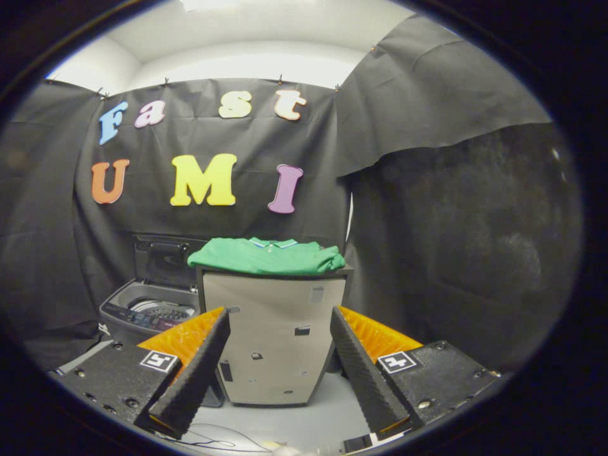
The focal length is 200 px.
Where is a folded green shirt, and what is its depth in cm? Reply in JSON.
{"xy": [267, 256], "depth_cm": 53.3}
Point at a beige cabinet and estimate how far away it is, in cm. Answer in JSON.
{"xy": [273, 342], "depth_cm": 51.3}
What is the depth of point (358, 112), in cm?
79.1
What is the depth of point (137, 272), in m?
0.731
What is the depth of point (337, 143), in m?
1.063
